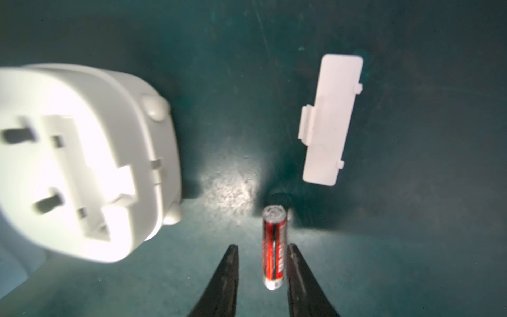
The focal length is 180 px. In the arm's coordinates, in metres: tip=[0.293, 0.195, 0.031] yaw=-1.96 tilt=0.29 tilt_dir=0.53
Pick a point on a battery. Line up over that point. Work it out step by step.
Battery: at (274, 246)
Where the gripper would land: (261, 244)
Gap right in the image ≈ 0.008 m
Gap up in the image ≈ 0.000 m
Image right, in the arm's axes = (cos(yaw), sin(yaw)) = (cos(-1.96), sin(-1.96)) = (-0.379, -0.925)
Image up, in the arm's axes = (-sin(yaw), cos(yaw)) = (0.925, -0.379)
Move = gap right × image right + gap up × image up = 0.008 × (-0.379, -0.925) + 0.000 × (0.925, -0.379) = (-0.003, -0.007) m
New position = tip + move = (0.293, 0.195) + (-0.003, -0.007) = (0.290, 0.188) m
Distance to move = √((-0.003)² + (-0.007)²) = 0.008 m
Lined up already (within 0.02 m)? 0.008 < 0.02, so yes
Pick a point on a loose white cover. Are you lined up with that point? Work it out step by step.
Loose white cover: at (329, 123)
Where the gripper would land: (261, 244)
Gap right in the image ≈ 0.031 m
Gap up in the image ≈ 0.065 m
Image right, in the arm's axes = (cos(yaw), sin(yaw)) = (cos(-1.96), sin(-1.96)) = (-0.379, -0.925)
Image up, in the arm's axes = (-sin(yaw), cos(yaw)) = (0.925, -0.379)
Move = gap right × image right + gap up × image up = 0.031 × (-0.379, -0.925) + 0.065 × (0.925, -0.379) = (0.048, -0.053) m
New position = tip + move = (0.293, 0.195) + (0.048, -0.053) = (0.341, 0.142) m
Distance to move = √(0.048² + (-0.053)²) = 0.072 m
Lined up (within 0.02 m)? 0.072 ≥ 0.02, so no
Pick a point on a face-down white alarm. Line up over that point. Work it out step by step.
Face-down white alarm: at (81, 164)
Where the gripper would land: (261, 244)
Gap right in the image ≈ -0.076 m
Gap up in the image ≈ 0.049 m
Image right, in the arm's axes = (cos(yaw), sin(yaw)) = (cos(-1.96), sin(-1.96)) = (-0.379, -0.925)
Image up, in the arm's axes = (-sin(yaw), cos(yaw)) = (0.925, -0.379)
Move = gap right × image right + gap up × image up = -0.076 × (-0.379, -0.925) + 0.049 × (0.925, -0.379) = (0.074, 0.052) m
New position = tip + move = (0.293, 0.195) + (0.074, 0.052) = (0.367, 0.247) m
Distance to move = √(0.074² + 0.052²) = 0.090 m
Lined up already (within 0.02 m)? 0.090 ≥ 0.02, so no
